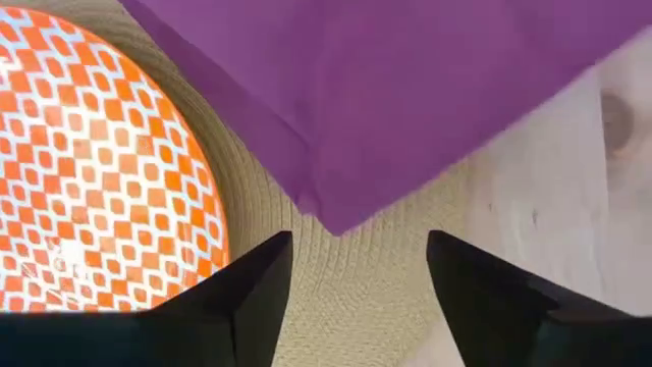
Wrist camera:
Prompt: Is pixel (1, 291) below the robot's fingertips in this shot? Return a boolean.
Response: True.

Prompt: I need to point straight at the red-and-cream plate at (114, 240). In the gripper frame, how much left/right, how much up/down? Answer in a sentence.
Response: It's 136 mm left and 42 mm down.

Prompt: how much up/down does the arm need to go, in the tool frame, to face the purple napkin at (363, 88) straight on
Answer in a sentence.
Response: Nudge it 45 mm up.

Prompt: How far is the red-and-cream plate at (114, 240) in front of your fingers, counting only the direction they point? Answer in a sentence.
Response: The red-and-cream plate is 73 mm ahead.

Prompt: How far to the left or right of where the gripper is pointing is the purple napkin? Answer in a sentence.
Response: That's 5 mm right.

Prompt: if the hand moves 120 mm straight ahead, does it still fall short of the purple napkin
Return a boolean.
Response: False

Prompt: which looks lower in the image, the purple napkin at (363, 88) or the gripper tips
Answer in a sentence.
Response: In the image, the gripper tips appear lower than the purple napkin at (363, 88).

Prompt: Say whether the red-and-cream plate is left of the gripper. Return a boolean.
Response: True

